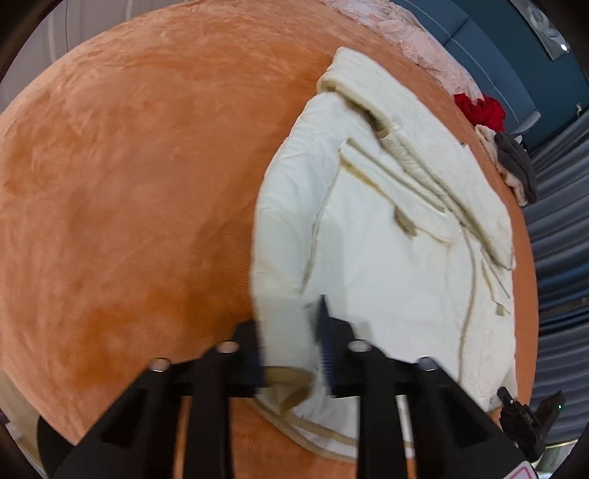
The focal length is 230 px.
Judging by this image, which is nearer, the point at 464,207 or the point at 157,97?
the point at 157,97

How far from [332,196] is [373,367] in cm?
11.6

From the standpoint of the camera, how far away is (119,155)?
0.11 meters

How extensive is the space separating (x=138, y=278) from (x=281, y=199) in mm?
92

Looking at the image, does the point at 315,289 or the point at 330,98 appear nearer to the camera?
the point at 315,289

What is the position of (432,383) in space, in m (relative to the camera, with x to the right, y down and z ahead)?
(0.044, 0.043, 0.053)

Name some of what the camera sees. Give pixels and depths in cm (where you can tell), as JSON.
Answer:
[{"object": "garment", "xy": [387, 228], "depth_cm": 16.5}, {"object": "red cloth", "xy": [480, 111]}, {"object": "orange plush bed cover", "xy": [129, 166], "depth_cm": 11.5}]

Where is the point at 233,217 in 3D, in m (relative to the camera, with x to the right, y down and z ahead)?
(-0.040, -0.019, 0.139)

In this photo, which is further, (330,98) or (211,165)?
(330,98)

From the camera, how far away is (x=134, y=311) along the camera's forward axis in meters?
0.10

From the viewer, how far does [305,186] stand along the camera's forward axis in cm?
13.4

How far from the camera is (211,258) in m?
0.12

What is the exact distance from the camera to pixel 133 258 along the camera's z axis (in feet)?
0.34

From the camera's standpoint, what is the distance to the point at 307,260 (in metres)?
0.12

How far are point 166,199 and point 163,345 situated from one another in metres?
0.09

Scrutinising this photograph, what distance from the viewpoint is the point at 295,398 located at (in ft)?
0.30

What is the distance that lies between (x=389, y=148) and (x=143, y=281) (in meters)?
0.24

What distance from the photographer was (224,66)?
0.18 m
